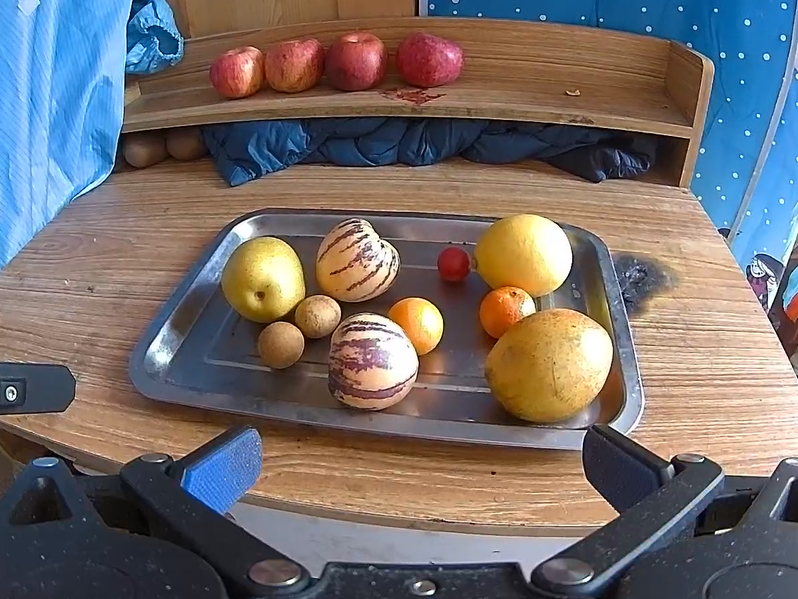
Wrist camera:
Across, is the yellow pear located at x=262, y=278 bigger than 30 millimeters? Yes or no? Yes
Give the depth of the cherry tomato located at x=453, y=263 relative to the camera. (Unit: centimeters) I'd estimate 34.0 centimeters.
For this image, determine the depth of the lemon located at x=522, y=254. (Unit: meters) Roughly 0.303 meters from the viewpoint.
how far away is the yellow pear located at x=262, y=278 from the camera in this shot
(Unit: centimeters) 28.3 centimeters, roughly.
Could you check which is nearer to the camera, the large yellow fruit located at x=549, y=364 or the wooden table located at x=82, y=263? Closer: the large yellow fruit
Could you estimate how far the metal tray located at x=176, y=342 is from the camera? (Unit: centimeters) Somewhere near 30.3 centimeters.
